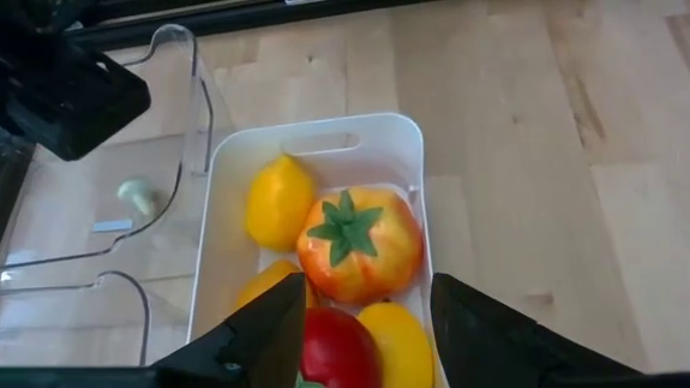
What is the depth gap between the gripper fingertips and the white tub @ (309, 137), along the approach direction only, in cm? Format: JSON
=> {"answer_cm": 17.3}
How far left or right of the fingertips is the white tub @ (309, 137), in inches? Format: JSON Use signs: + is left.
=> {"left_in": 1.2}
